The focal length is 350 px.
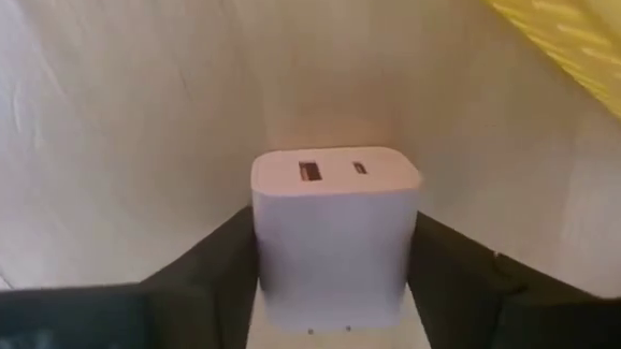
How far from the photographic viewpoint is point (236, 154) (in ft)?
0.330

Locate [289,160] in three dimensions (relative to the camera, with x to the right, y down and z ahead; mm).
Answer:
(-6, -4, 96)

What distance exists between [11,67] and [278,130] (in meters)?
0.068

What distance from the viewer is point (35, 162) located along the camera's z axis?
9.3cm

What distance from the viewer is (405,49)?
0.310ft

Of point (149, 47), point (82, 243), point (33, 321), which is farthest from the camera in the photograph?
point (82, 243)

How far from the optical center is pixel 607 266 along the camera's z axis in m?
0.143

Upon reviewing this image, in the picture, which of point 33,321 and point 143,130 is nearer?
point 33,321

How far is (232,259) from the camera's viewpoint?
73 millimetres

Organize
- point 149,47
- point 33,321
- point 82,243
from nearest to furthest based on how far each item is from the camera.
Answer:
point 33,321, point 149,47, point 82,243

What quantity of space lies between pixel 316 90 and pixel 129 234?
7.2 centimetres

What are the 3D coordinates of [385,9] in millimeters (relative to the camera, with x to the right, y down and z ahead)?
(19, -42, 89)

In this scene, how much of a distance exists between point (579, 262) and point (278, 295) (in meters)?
0.124

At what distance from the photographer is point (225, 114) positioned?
0.095m

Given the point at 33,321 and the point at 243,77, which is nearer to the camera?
the point at 33,321

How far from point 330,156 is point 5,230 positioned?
99 mm

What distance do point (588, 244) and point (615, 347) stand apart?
114mm

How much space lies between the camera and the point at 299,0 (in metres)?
0.086

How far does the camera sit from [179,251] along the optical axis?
11.2 centimetres

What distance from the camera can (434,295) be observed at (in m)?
0.085

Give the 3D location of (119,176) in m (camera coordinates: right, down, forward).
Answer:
(-0.055, 0.001, 0.098)

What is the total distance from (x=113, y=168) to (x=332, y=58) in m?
0.068

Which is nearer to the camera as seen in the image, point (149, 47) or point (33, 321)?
point (33, 321)
